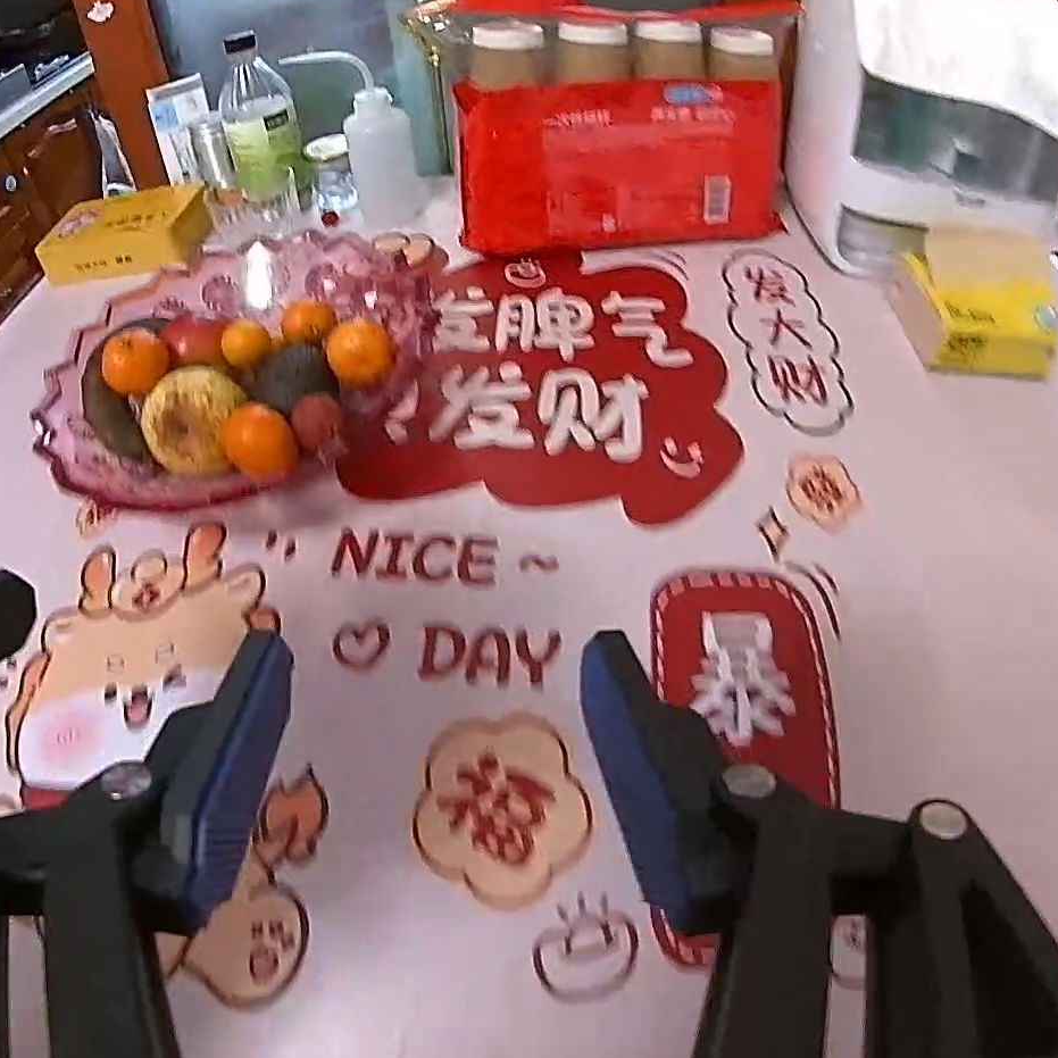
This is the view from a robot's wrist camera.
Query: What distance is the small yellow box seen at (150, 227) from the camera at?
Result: Approximately 60.8 centimetres
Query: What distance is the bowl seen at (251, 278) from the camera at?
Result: Approximately 51.5 centimetres
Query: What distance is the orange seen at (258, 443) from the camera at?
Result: Approximately 38.0 centimetres
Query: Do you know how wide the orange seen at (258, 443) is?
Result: Approximately 4.8 centimetres
